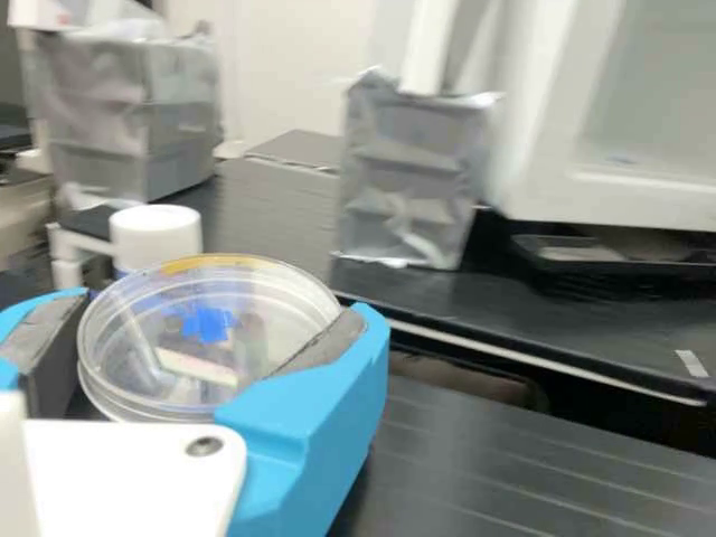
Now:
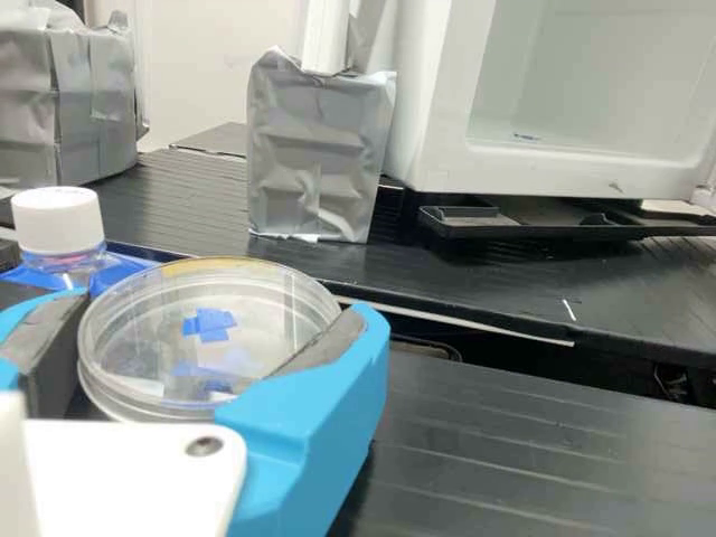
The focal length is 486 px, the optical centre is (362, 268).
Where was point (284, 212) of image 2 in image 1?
[372, 234]
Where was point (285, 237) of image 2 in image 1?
[369, 261]
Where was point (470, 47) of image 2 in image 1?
[588, 69]
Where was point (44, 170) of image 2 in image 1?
[132, 181]
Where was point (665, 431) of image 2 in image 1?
out of view
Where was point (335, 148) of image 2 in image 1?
[429, 171]
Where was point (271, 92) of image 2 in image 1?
[368, 112]
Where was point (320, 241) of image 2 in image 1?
[407, 266]
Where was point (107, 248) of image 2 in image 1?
hidden
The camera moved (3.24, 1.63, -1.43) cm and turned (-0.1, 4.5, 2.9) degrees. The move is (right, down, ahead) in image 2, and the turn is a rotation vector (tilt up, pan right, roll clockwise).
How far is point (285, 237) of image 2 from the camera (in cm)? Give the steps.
Match in image 1: (369, 261)
Lens distortion: small
With the camera's turn undone = (369, 261) rotated by (0.1, -4.5, -2.9) degrees = (330, 261)
Disparity in x = 330 - 285 = 45 px
Pixels from centre = 330 - 362 = -32 px
Depth = (focal length * move right - pixels from centre * move ahead) / disparity = (486 * 3.24 - (-32) * (-1.43)) / 45 = (1574.64 - 45.76) / 45 = 1528.88 / 45 = 34.0 cm
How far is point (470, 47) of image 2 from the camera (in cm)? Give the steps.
Match in image 1: (588, 69)
Lens distortion: small
With the camera's turn undone = (588, 69) rotated by (0.1, -4.5, -2.9) degrees = (533, 64)
Disparity in x = 533 - 470 = 63 px
Pixels from centre = 533 - 362 = 171 px
Depth = (focal length * move right - pixels from centre * move ahead) / disparity = (486 * 3.24 - 171 * (-1.43)) / 63 = (1574.64 - (-244.53)) / 63 = 1819.17 / 63 = 28.9 cm
